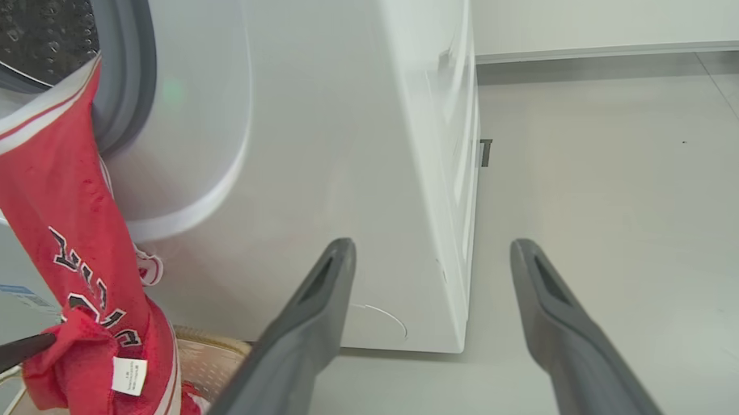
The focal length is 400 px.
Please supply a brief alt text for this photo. Red jersey beside a white front-loading appliance
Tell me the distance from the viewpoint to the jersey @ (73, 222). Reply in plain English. The distance from the camera to the jersey @ (73, 222) is 28.9 cm.
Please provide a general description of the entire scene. A red garment with white trim and dark lettering hangs beside the round opening of a white front-loading appliance, above a woven basket. A dark tool tip touches the garment at the left, while two grey gripper fingers extend from the bottom edge. The floor to the right is pale and mostly clear.
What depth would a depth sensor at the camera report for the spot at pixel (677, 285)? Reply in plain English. As far as I can tell, the spot at pixel (677, 285) is 41.9 cm from the camera.
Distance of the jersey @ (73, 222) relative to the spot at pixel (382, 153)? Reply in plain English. The distance from the spot at pixel (382, 153) to the jersey @ (73, 222) is 21.7 cm.
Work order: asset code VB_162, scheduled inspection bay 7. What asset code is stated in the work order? The asset code stated in the work order is VB_162.
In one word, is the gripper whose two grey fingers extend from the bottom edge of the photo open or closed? Open
